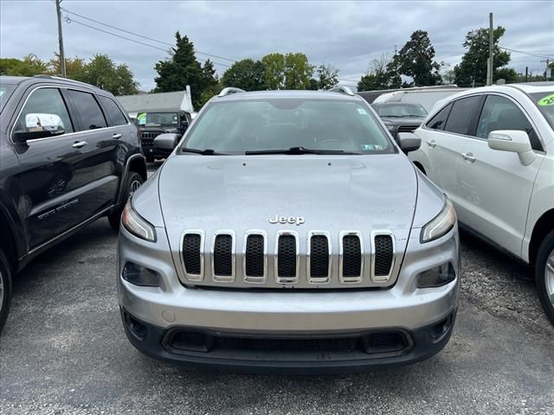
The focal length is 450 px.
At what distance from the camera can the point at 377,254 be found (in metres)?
2.17

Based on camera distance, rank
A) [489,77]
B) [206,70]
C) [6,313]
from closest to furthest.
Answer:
1. [6,313]
2. [489,77]
3. [206,70]

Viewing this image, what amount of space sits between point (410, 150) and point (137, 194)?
2.35 metres

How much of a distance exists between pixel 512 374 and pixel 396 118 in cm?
1172

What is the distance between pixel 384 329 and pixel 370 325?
0.26ft

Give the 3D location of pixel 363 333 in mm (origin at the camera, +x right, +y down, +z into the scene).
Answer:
(405, 593, 2100)

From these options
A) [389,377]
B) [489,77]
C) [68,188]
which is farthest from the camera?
[489,77]

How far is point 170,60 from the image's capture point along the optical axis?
227 ft

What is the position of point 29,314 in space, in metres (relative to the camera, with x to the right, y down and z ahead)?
(-1.92, 0.83, 3.46)

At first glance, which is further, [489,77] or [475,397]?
[489,77]

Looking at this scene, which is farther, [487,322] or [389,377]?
[487,322]

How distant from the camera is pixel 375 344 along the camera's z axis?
2.19 meters

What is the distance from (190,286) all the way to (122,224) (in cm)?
63

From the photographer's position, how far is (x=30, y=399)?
2.44 m

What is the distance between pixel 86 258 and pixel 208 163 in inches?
96.0

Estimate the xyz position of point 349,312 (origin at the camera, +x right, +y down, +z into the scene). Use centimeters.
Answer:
(33, 49, 207)

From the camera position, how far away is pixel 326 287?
217 cm

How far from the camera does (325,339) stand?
2139 millimetres

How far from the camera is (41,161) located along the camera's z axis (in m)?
3.59

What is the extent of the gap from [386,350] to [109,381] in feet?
5.24

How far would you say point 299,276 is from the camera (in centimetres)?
215

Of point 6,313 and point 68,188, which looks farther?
point 68,188

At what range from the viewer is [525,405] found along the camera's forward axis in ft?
7.74
